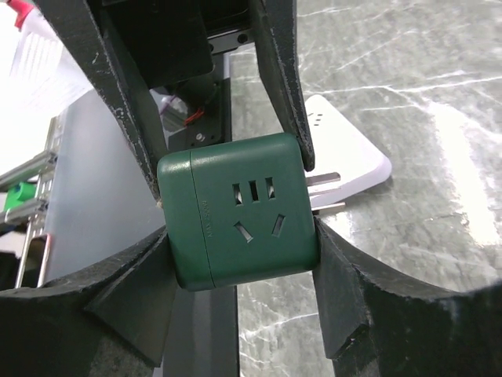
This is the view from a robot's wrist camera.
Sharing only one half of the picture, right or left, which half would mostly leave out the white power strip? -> left
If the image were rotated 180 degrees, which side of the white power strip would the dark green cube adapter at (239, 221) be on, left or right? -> right
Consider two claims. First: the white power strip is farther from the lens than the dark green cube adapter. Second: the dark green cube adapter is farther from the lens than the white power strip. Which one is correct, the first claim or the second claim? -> the first claim
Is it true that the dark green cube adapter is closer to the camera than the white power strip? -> yes
